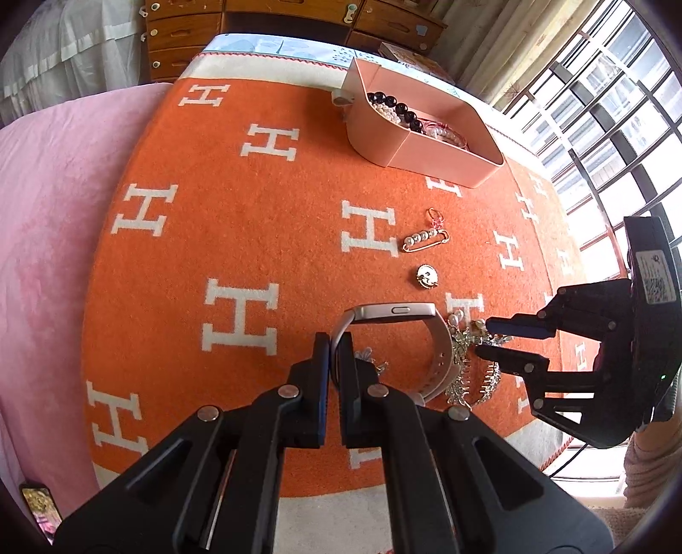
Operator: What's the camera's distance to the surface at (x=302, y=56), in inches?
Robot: About 11.2 in
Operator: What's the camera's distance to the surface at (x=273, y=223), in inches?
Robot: About 6.9 in
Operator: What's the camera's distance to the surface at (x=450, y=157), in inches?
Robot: About 8.5 in
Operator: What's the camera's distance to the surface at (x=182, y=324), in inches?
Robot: About 5.3 in
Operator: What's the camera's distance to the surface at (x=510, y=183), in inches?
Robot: About 12.0 in
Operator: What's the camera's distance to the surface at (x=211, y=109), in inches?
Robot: About 7.9 in
